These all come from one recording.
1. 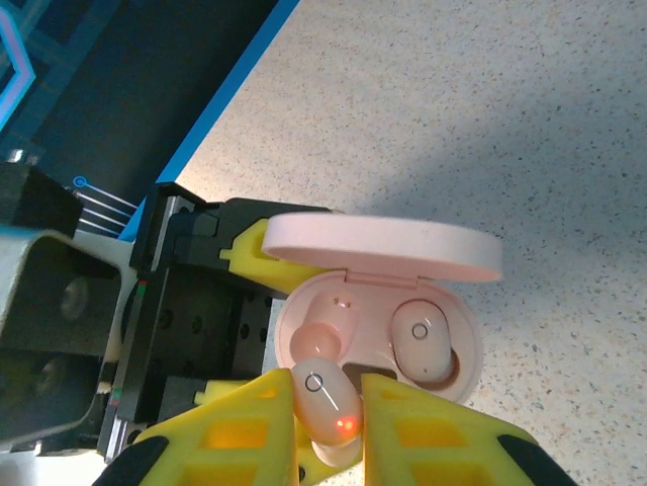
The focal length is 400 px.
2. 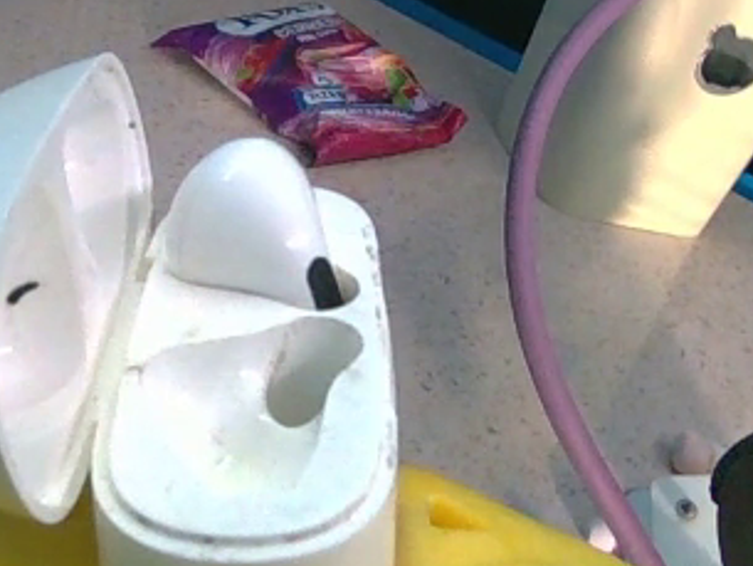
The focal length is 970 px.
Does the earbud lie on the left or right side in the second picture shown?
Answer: left
